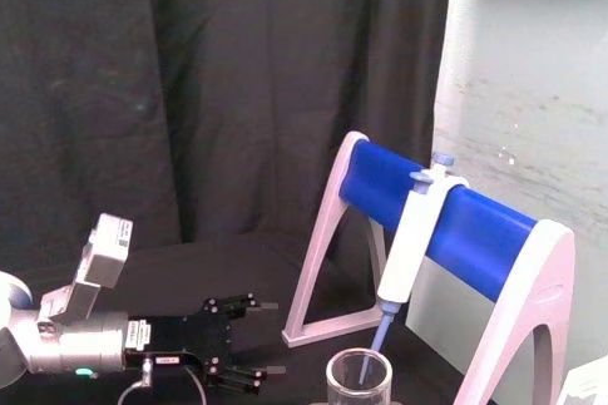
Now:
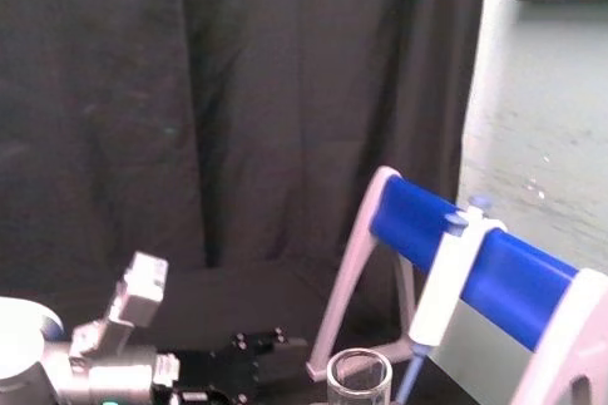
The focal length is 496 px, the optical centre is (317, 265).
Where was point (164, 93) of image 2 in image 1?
[131, 63]
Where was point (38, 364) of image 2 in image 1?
[5, 330]
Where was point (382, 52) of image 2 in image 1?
[352, 20]
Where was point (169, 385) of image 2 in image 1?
[141, 349]
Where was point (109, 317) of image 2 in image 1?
[76, 280]
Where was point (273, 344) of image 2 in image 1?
[246, 308]
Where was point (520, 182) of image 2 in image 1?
[491, 150]
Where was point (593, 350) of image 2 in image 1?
[551, 298]
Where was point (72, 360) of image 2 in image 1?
[40, 325]
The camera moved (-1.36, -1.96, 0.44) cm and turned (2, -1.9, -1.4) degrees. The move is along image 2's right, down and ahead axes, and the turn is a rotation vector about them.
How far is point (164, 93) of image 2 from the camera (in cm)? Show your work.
Match in image 1: (131, 63)
Lens distortion: small
Corrected for the turn = (131, 63) rotated by (-2, 1.9, 1.4) degrees = (157, 81)
Parallax in y = 81 - 93 = -12 px
Pixels from centre = 81 - 265 = -184 px
Depth = (focal length * move down - pixels from centre * move ahead) / parallax = (496 * (-1.96) - (-184) * 0.44) / (-12) = (-972.16 - (-80.96)) / (-12) = -891.2 / (-12) = 74.3 cm
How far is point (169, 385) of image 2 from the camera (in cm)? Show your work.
Match in image 1: (141, 349)
Lens distortion: small
Corrected for the turn = (141, 349) rotated by (-2, 1.9, 1.4) degrees = (156, 362)
Parallax in y = 362 - 385 = -23 px
Pixels from centre = 362 - 265 = 97 px
Depth = (focal length * move down - pixels from centre * move ahead) / parallax = (496 * (-1.96) - 97 * 0.44) / (-23) = (-972.16 - 42.68) / (-23) = -1014.84 / (-23) = 44.1 cm
